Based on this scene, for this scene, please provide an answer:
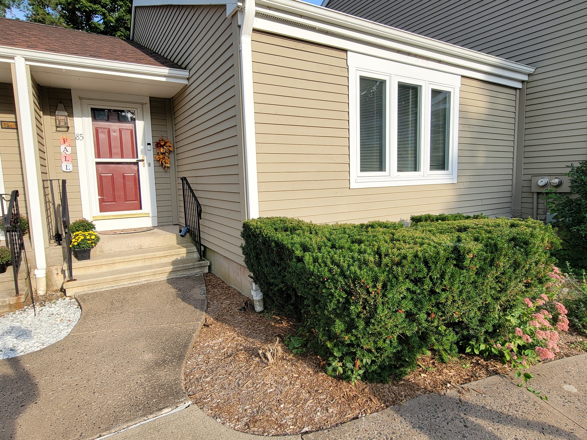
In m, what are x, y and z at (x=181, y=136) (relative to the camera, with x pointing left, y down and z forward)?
(1.93, -1.44, 5.87)

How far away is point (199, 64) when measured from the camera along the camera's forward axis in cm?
484

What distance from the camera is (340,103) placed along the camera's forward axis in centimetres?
445

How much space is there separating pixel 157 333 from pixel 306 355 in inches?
59.1

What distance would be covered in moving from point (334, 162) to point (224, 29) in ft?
6.76

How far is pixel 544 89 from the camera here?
255 inches

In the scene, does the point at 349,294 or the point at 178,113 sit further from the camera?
the point at 178,113

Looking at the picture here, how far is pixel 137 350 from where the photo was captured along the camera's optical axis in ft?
9.87

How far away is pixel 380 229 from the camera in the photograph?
3.23 meters

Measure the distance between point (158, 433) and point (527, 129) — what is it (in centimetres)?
772

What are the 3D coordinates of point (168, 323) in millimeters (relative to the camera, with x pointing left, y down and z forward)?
(1306, 1073, 3533)

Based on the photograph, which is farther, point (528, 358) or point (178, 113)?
point (178, 113)

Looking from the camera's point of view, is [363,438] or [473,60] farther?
[473,60]

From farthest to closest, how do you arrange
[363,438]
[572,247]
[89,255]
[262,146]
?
1. [572,247]
2. [89,255]
3. [262,146]
4. [363,438]

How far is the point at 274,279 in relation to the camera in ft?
10.3

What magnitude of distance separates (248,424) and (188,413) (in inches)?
16.5

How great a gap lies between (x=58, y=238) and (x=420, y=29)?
9.13 metres

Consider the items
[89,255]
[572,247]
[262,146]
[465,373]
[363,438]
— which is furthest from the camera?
[572,247]

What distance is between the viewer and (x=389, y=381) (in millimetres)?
2461

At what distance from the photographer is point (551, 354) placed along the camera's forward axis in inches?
101

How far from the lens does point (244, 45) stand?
3.63 meters

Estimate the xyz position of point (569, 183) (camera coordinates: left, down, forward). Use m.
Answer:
(-5.05, -0.66, 6.21)

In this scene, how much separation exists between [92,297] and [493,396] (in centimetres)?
422
